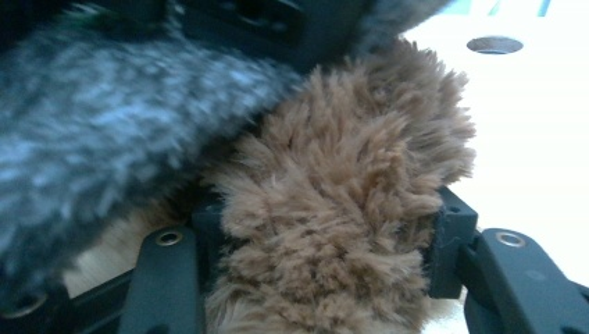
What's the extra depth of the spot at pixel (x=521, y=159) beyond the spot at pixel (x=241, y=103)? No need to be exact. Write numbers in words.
Eleven centimetres
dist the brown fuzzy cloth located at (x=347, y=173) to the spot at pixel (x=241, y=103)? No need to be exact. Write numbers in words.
Three centimetres
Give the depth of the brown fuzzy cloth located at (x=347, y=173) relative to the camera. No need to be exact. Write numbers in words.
Seven centimetres
